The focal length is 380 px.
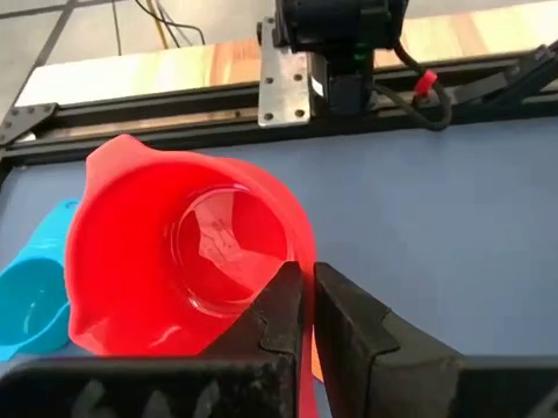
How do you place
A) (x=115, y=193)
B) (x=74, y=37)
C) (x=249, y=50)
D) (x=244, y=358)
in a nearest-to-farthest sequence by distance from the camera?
(x=244, y=358), (x=115, y=193), (x=249, y=50), (x=74, y=37)

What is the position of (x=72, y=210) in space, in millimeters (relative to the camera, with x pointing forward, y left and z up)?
(322, 179, -2)

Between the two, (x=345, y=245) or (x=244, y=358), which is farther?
(x=345, y=245)

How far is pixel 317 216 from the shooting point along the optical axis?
1.061ft

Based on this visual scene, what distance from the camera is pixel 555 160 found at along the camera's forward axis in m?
0.323

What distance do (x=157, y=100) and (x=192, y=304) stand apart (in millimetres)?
323

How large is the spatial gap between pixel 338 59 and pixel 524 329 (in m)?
0.244

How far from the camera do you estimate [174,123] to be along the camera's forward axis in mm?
412

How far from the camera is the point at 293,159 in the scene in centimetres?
36.2

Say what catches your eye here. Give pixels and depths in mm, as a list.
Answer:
- cup [188, 256]: 148 mm

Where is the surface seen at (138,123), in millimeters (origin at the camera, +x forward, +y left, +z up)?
(418, 157, 95)

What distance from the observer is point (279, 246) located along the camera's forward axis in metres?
0.144

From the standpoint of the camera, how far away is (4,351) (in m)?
0.249

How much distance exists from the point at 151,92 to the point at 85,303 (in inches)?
15.06

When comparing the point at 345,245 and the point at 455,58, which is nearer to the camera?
the point at 345,245

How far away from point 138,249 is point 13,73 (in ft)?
8.335

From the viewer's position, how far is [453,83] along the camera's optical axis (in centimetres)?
37.8

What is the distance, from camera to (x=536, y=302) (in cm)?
26.2
